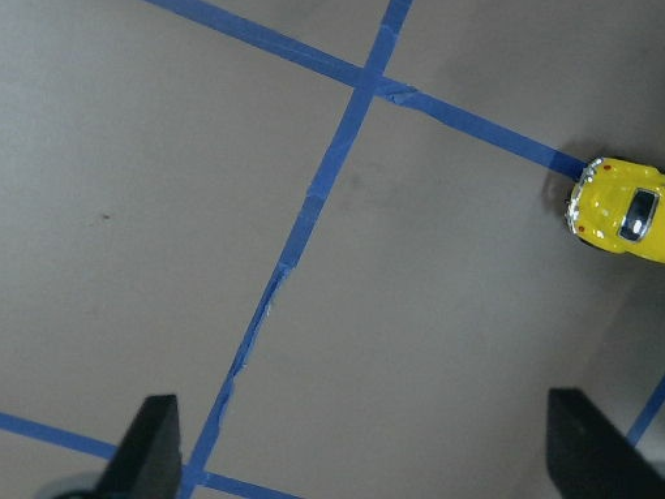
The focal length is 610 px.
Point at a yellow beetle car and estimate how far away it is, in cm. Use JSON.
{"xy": [626, 206], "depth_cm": 29.4}
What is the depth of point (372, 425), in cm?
34.7
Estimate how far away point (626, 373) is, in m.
0.35
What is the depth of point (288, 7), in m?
0.28
